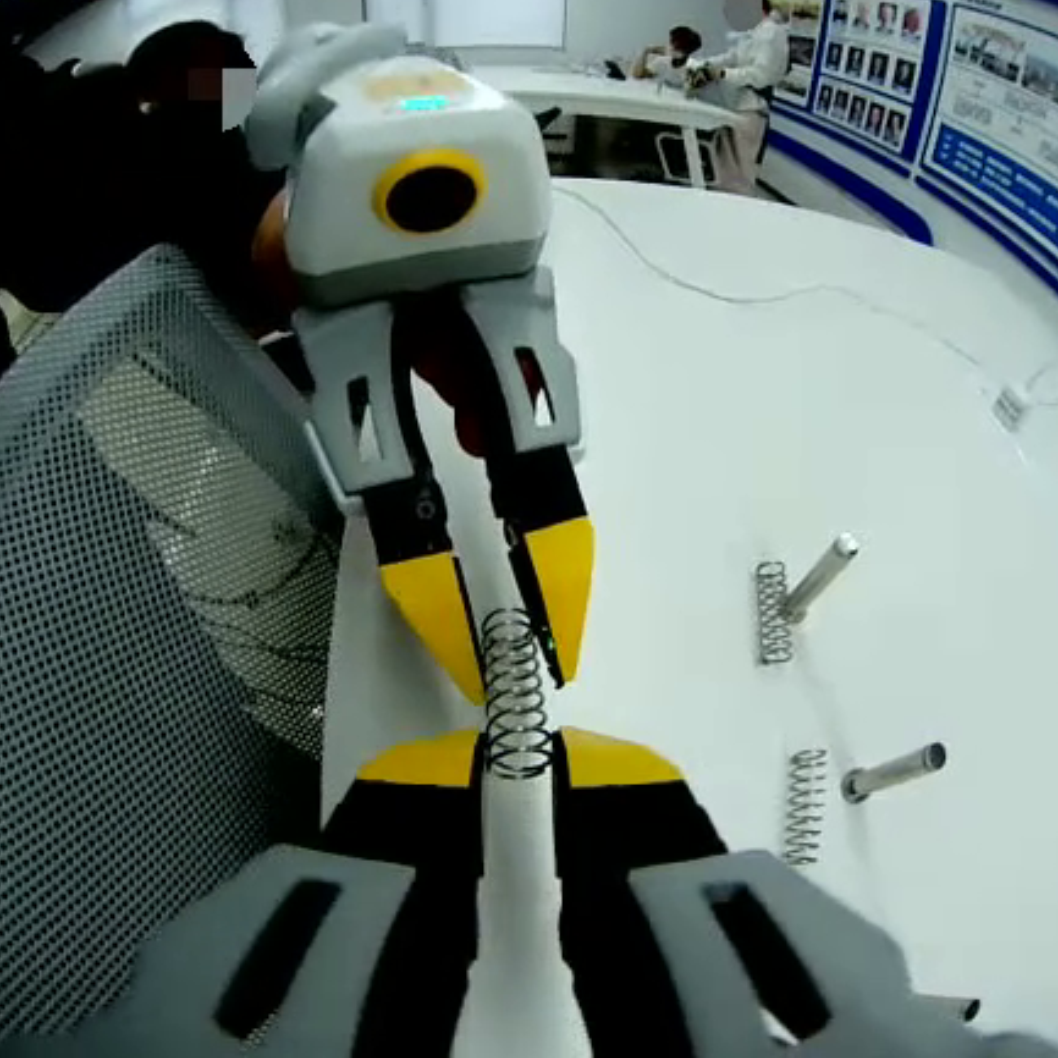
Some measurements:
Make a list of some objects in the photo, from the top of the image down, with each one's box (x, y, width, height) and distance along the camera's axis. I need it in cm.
1. white table: [474, 66, 261, 122]; 157.8 cm
2. metal rod: [784, 533, 76, 90]; 18.4 cm
3. metal rod: [841, 743, 107, 61]; 16.4 cm

